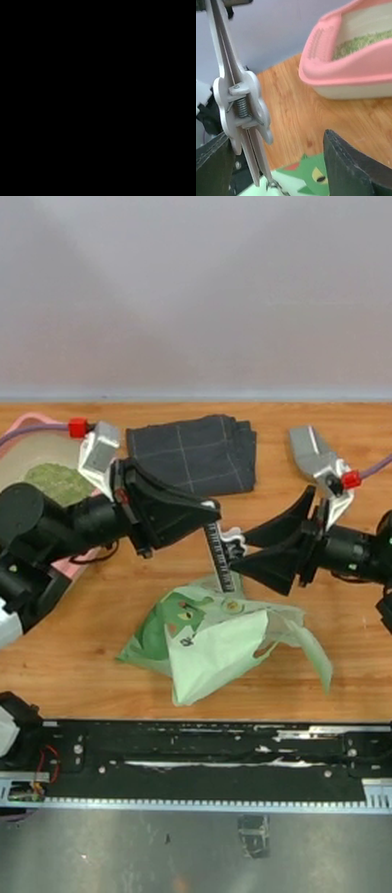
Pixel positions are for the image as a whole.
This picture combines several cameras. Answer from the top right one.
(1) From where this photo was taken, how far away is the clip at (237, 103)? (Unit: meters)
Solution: Around 0.127 meters
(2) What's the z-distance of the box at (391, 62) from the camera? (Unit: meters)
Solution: Around 0.430 meters
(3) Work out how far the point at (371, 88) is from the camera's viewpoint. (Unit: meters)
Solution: Around 0.487 meters
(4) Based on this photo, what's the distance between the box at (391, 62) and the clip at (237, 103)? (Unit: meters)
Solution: Around 0.370 meters
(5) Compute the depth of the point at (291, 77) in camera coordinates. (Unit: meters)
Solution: Around 0.694 meters
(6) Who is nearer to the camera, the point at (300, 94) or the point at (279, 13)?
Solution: The point at (300, 94)
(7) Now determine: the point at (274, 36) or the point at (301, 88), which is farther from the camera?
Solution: The point at (274, 36)
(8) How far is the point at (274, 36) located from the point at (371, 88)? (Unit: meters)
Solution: Around 0.415 meters
